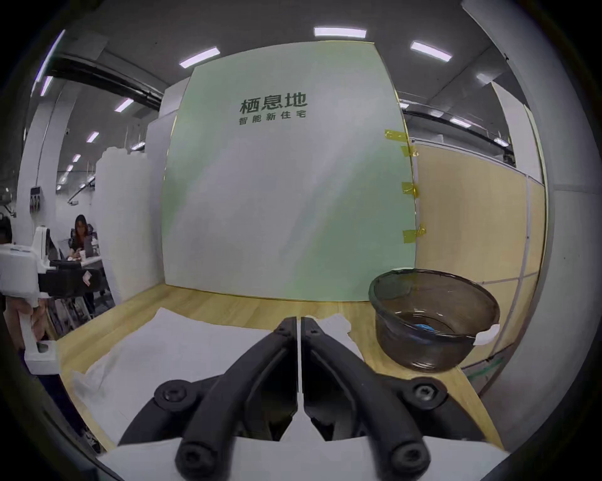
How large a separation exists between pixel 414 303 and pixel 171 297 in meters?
0.97

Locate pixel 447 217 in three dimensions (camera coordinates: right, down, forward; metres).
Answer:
(0.636, -0.102, 0.600)

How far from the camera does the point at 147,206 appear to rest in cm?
66.5

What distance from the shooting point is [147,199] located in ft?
2.16

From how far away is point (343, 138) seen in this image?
61.9 centimetres

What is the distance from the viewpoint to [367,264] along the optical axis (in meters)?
0.63

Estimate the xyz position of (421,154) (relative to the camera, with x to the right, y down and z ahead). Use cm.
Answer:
(51.8, -37.3, 59.8)

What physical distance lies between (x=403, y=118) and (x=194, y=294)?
3.972 ft

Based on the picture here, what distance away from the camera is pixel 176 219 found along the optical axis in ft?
2.31

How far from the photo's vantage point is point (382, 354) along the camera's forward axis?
1.193 feet

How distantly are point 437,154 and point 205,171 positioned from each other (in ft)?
3.42

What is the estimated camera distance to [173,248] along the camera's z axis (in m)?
0.71

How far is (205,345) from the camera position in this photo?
1.263 feet

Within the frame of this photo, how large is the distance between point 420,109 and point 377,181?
5.41m

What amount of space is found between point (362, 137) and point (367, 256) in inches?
18.77

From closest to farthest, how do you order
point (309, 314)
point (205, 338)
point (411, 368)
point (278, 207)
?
point (411, 368)
point (205, 338)
point (309, 314)
point (278, 207)

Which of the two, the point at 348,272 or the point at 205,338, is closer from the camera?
the point at 205,338

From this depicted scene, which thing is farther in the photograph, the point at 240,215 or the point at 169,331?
the point at 240,215

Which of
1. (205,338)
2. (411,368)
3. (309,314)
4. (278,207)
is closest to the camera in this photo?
(411,368)

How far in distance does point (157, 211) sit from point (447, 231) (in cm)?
139.1

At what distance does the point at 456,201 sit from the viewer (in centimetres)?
58.9

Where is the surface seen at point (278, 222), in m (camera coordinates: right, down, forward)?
(-0.085, -0.069, 0.659)

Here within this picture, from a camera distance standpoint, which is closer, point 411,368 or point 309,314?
point 411,368
